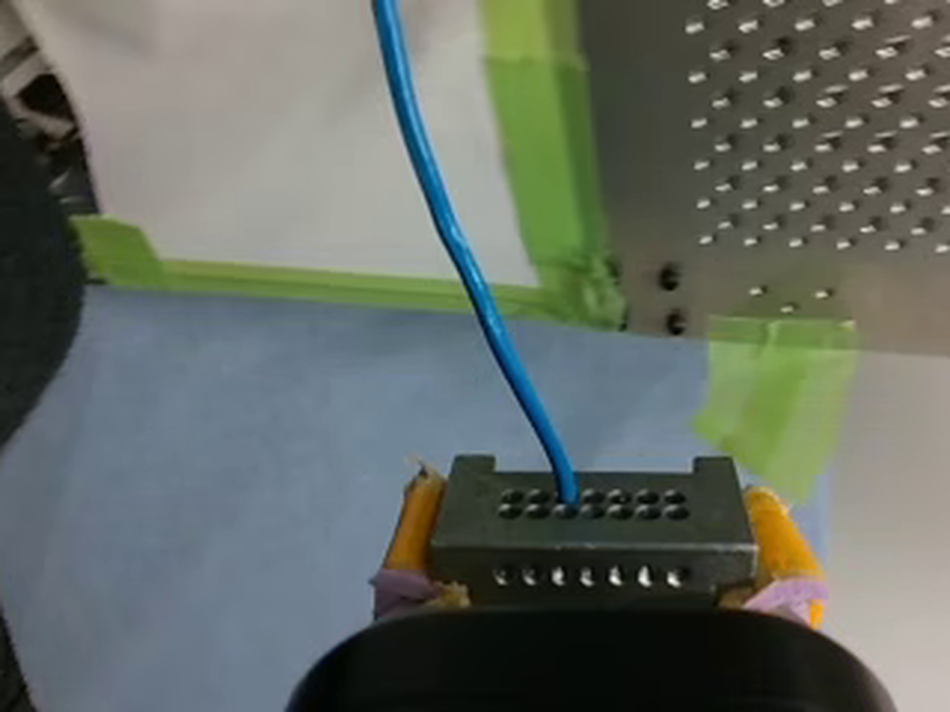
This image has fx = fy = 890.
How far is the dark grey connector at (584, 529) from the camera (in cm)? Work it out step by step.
Real size ≈ 4.1 cm
Endpoints: (431, 529), (752, 529)
Size in pixels = 752 - 431 = 321 px
Depth = focal length × real size / size in pixels = 890 × 4.1 / 321 = 11.4 cm
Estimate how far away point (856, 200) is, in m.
0.373
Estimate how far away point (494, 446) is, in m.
0.638
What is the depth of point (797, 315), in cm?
43.0
